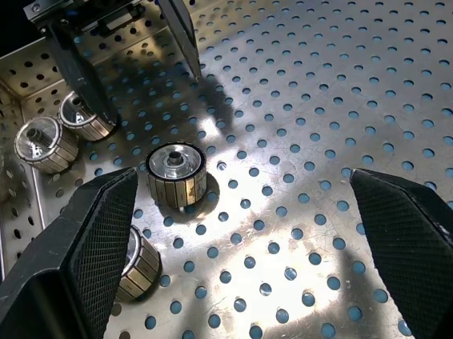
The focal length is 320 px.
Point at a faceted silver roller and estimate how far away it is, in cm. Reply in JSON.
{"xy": [46, 145], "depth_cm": 20.7}
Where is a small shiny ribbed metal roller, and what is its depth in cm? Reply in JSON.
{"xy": [76, 115], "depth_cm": 21.2}
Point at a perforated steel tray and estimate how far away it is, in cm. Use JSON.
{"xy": [334, 55], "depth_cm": 22.5}
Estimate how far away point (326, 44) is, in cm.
23.2
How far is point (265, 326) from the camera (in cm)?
14.7
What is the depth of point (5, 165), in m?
0.196
